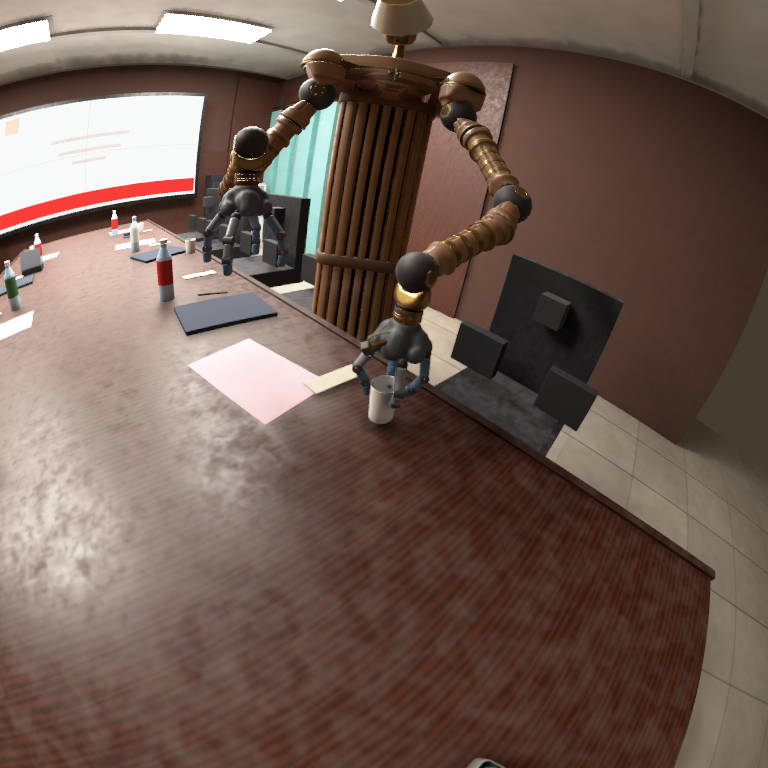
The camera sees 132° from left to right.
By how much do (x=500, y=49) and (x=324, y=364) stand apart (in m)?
3.83

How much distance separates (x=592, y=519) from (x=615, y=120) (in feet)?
10.65

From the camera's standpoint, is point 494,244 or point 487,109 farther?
point 487,109

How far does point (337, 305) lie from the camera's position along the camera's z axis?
4.479 ft

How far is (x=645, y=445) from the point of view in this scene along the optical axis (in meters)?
2.23

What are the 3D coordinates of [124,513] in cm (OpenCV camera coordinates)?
(-47.8, 23.8, 44.9)

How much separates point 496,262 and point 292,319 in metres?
2.63

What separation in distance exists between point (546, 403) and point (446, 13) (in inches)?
147.49

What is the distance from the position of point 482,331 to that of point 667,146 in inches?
104.29

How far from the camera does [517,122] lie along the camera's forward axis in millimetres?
2360

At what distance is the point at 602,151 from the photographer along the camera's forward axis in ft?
6.48

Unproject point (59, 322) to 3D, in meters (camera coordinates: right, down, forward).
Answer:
(-1.380, -0.262, 0.916)

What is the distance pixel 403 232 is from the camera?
3.953ft

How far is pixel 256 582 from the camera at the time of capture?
0.43 meters

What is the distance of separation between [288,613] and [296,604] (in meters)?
0.02

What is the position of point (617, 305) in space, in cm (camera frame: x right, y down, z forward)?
(95.2, -32.0, 109.9)

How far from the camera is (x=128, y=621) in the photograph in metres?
0.30

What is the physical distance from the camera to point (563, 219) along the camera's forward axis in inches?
98.30

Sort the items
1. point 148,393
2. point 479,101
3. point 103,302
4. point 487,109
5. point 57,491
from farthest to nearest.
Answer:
point 487,109, point 103,302, point 479,101, point 148,393, point 57,491

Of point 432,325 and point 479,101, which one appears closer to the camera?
point 479,101

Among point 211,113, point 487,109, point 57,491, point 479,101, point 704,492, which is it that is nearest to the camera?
point 57,491

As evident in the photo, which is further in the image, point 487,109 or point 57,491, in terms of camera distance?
point 487,109

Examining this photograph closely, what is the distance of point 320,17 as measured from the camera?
202.1cm
